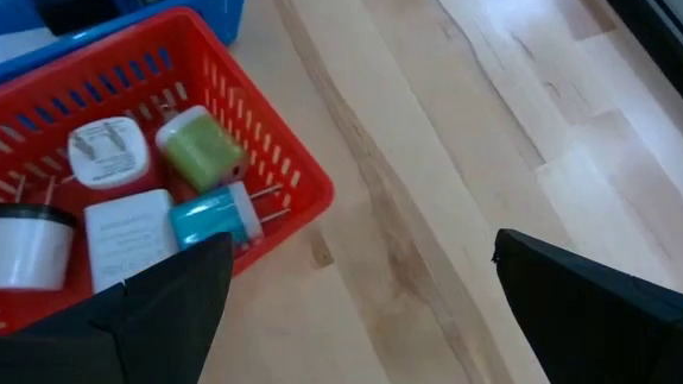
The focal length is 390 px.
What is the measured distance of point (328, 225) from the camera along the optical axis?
20.7 centimetres

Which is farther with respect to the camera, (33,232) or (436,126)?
(436,126)

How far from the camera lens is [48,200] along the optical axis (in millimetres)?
183

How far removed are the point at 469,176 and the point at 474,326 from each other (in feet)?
0.276

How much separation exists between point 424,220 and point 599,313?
0.145 meters

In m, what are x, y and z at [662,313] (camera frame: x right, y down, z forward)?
(0.051, 0.019, 0.062)

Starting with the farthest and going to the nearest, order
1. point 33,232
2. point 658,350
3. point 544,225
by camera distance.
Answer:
point 544,225 → point 33,232 → point 658,350

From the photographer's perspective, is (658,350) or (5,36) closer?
(658,350)

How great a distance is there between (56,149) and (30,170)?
15 mm

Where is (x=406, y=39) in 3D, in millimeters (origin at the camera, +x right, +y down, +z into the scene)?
(43, -101, 255)

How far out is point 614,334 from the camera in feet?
0.226

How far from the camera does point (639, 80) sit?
0.895ft

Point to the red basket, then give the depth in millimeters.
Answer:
(297, 170), 162 millimeters

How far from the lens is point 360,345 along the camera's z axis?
0.190 meters

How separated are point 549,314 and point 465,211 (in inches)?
5.51

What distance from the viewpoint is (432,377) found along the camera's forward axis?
19.1cm

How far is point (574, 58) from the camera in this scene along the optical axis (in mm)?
271

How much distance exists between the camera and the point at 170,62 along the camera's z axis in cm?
18.4
